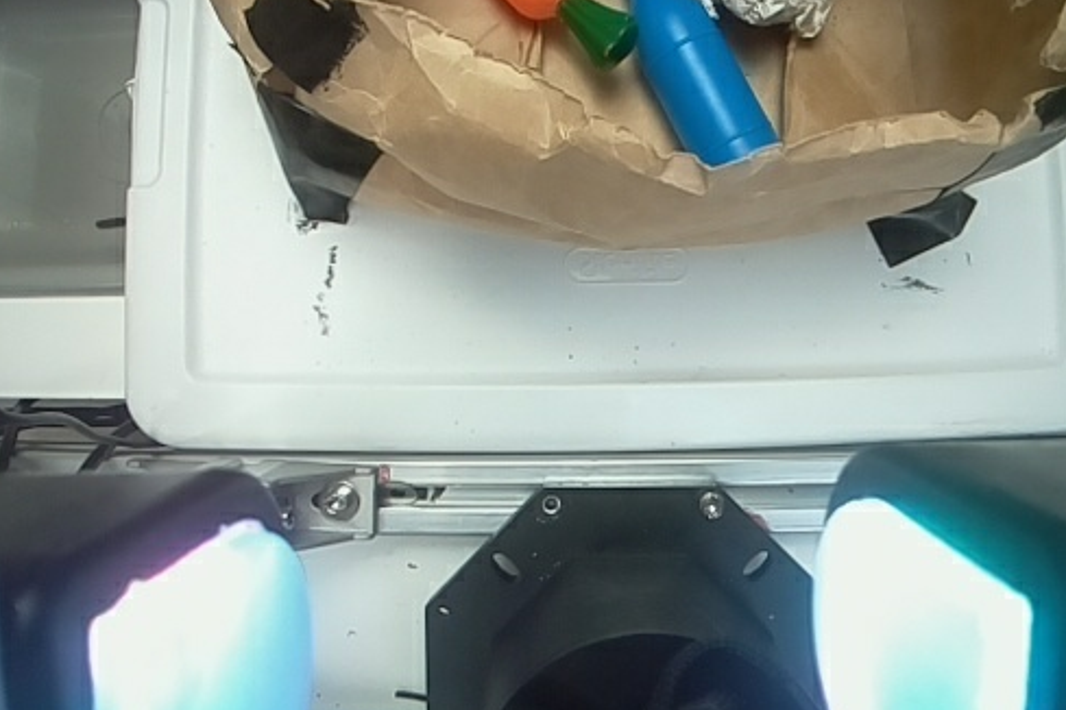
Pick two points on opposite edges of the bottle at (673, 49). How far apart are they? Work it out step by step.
Real size ≈ 3.1 cm
Opposite edges: (642, 67), (717, 26)
Apparent size = √((717 − 642)² + (67 − 26)²) = 85 px
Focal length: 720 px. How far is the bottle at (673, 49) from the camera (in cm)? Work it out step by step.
Distance = focal length × real size ÷ apparent size = 720 × 3.1 ÷ 85 = 26.3 cm
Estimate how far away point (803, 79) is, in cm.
28.5
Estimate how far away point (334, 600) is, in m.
0.28
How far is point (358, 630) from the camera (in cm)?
27.8
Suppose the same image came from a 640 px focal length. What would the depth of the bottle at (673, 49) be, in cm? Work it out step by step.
Distance = focal length × real size ÷ apparent size = 640 × 3.1 ÷ 85 = 23.3 cm
